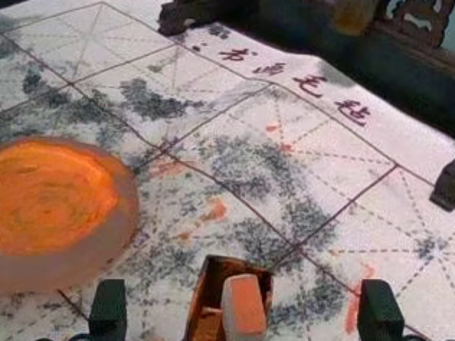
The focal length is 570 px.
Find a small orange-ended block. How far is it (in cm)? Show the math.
Pixel: (241, 301)
Opposite edges: (224, 318), (264, 315)
Size in the image = √((264 − 224)² + (318 − 315)²) = 40 px
Physical size ≈ 1.2 cm
Depth = focal length × physical size / size in the image = 570 × 1.2 / 40 = 17.1 cm
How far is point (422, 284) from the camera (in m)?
0.26
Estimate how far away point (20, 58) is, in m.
0.41
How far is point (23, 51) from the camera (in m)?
0.42
